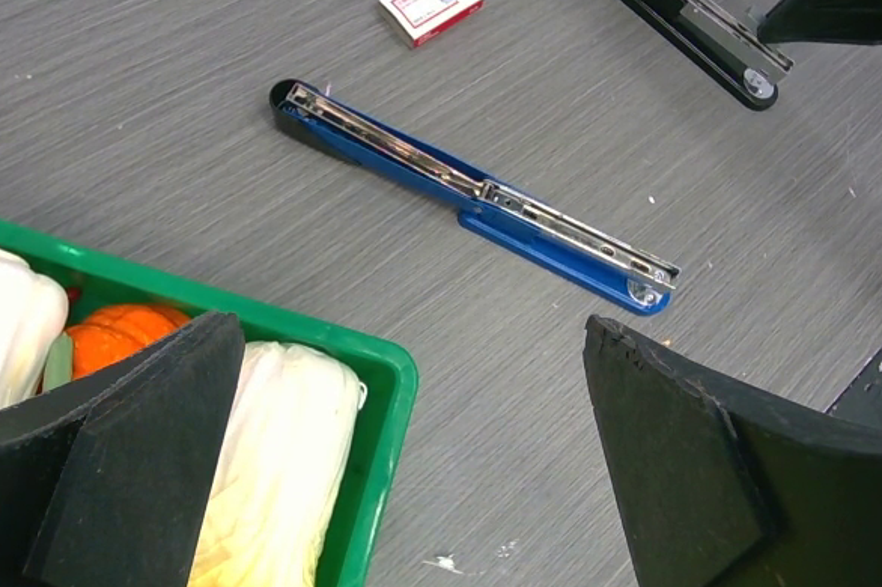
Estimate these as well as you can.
<question>Sideways adjustment for the small red-and-white box at (431, 3), in inches?</question>
<answer>It comes to 0.4 inches right.</answer>
<question>How far must the jaws travel forward to reach the level of the green tray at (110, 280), in inches?</question>
<answer>3.4 inches from the fingertips.</answer>
<question>how far do I still have to push forward to be even with the small red-and-white box at (431, 3)
[inches]</question>
<answer>Looks like 12.5 inches.</answer>
<question>Is the green tray leftwards compared to the claw? Return a boolean.</question>
<answer>True</answer>
